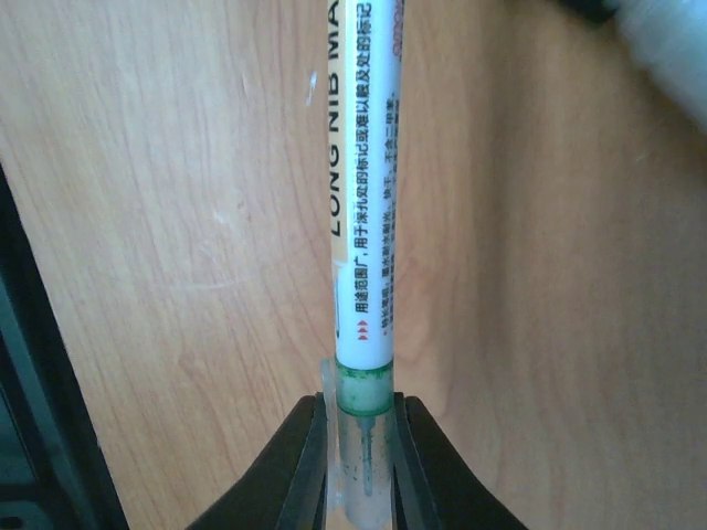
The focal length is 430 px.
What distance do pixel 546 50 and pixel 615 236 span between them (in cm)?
6.6

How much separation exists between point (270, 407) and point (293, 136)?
0.341 feet

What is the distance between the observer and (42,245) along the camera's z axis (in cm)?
16.1

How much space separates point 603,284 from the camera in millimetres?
151

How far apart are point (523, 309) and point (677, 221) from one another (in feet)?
0.19

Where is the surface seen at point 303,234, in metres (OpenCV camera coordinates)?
(-0.018, -0.011, 0.154)

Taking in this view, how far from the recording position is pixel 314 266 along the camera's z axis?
15.6cm

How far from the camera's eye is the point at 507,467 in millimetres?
170

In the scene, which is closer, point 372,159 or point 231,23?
point 372,159

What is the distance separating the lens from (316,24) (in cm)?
13.7

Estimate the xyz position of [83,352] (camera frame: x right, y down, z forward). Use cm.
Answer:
(-10.8, 3.5, 17.1)

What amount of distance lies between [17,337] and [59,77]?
101mm

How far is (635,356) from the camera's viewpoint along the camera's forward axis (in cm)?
15.6

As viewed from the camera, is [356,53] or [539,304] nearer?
[356,53]

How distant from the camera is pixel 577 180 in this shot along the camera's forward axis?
0.14 metres

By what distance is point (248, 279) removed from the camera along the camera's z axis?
0.522ft

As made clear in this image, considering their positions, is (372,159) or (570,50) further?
(570,50)
